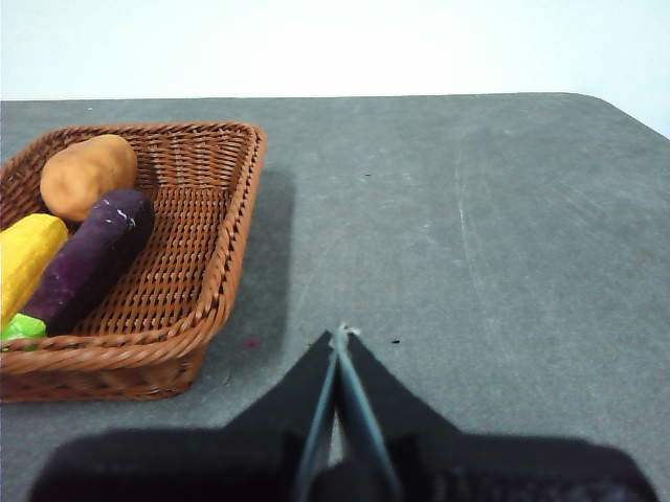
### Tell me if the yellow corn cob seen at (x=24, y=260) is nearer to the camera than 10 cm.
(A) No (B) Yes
(A)

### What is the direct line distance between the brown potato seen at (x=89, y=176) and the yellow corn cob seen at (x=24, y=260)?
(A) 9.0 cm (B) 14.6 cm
(A)

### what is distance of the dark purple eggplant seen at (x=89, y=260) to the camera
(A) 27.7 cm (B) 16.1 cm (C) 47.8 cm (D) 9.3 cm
(A)

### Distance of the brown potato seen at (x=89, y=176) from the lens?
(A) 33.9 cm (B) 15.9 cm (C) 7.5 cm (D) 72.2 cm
(A)

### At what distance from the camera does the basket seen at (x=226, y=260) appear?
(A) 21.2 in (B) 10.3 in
(B)

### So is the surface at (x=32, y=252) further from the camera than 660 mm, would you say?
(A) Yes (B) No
(B)

